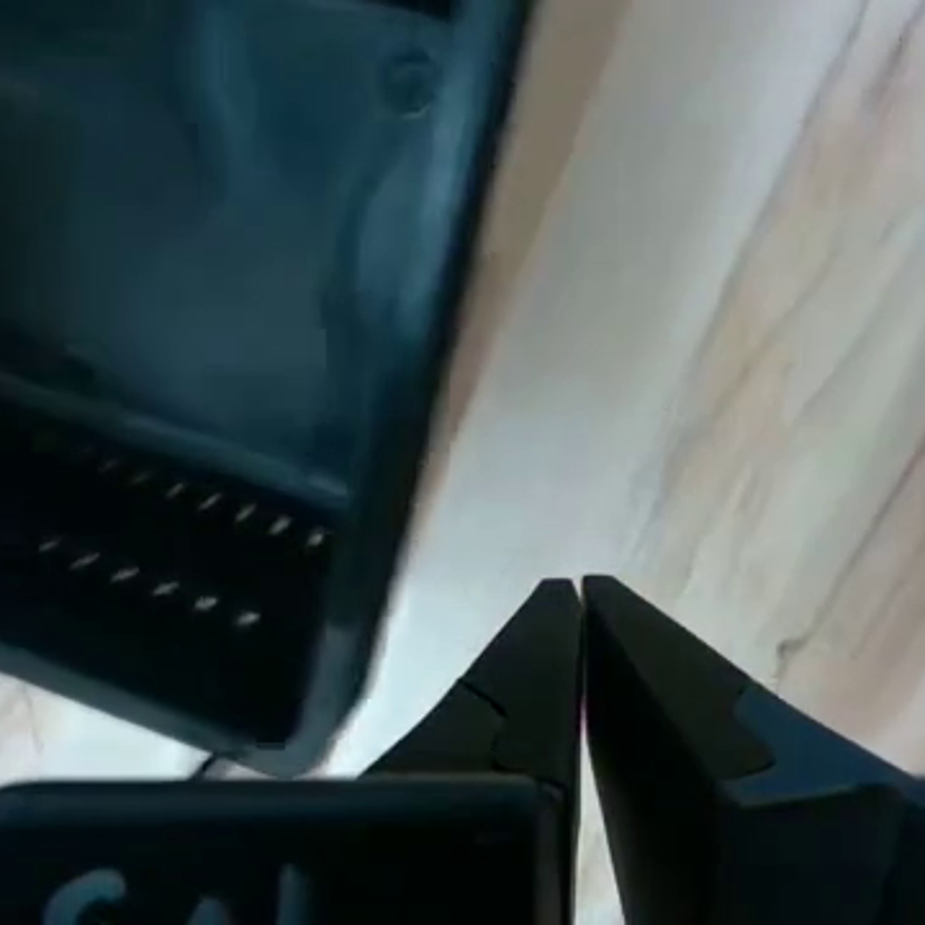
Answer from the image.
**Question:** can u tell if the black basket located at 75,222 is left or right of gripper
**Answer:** I'm going with left.

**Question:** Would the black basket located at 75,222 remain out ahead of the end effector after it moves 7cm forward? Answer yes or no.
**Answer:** yes

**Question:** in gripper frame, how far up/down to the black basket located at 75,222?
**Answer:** You'd move 4.3cm up.

